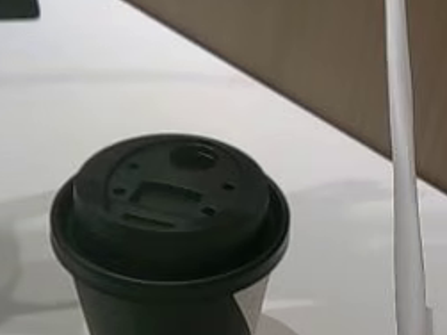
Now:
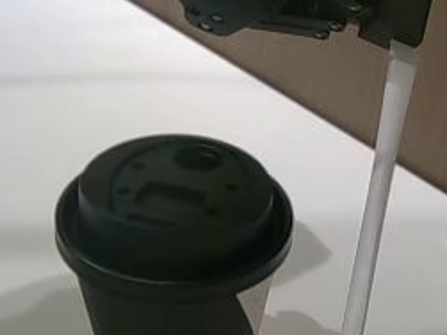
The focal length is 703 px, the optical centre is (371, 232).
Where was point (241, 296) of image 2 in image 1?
[238, 296]
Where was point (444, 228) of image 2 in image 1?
[440, 226]
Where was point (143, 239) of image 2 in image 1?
[138, 239]
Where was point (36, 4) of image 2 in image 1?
hidden
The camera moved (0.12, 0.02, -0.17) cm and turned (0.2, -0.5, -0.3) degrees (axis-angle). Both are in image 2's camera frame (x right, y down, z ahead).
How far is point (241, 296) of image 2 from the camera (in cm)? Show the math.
In image 1: (238, 296)
Lens distortion: small
Without the rotation = (238, 296) rotated by (-0.2, 0.5, 0.3) degrees = (244, 298)
Parallax in x = 244 - 241 = 3 px, too small to triangulate
Depth by eye ~ 26.0 cm
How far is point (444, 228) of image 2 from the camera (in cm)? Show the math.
In image 1: (440, 226)
Lens distortion: small
Without the rotation = (440, 226) rotated by (-0.2, 0.5, 0.3) degrees = (446, 229)
Parallax in x = 446 - 444 = 2 px, too small to triangulate
Depth by eye ~ 45.5 cm
